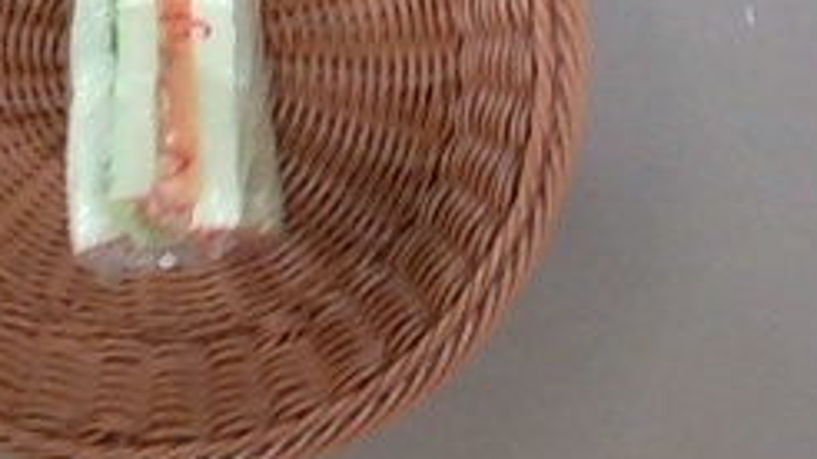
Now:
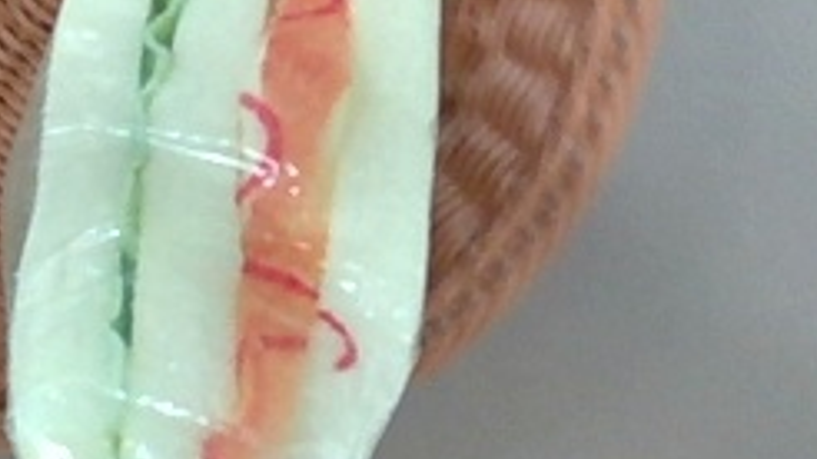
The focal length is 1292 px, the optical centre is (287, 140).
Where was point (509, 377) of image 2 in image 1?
[503, 384]
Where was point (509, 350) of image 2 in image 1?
[501, 362]
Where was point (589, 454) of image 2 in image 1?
[574, 440]
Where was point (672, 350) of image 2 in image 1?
[631, 351]
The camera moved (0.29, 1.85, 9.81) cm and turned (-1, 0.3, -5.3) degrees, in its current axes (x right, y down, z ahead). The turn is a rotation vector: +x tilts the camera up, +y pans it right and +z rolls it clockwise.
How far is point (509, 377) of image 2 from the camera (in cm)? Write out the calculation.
Same point in image 1: (503, 384)
Lens distortion: small
With the camera's turn undone = (503, 384) rotated by (1, -0.3, 5.3) degrees = (473, 379)
Disparity in x = 473 − 509 = -36 px
Pixels from centre = 473 − 287 = 186 px
Depth = (focal length × move right − pixels from centre × move ahead) / disparity = (1292 × 0.29 − 186 × 9.81) / (-36) = (374.68 − 1824.66) / (-36) = -1449.98 / (-36) = 40.3 cm
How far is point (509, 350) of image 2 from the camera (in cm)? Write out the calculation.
Same point in image 1: (501, 362)
Lens distortion: small
With the camera's turn undone = (501, 362) rotated by (1, -0.3, 5.3) degrees = (473, 357)
Disparity in x = 473 − 509 = -36 px
Pixels from centre = 473 − 287 = 186 px
Depth = (focal length × move right − pixels from centre × move ahead) / disparity = (1292 × 0.29 − 186 × 9.81) / (-36) = (374.68 − 1824.66) / (-36) = -1449.98 / (-36) = 40.3 cm
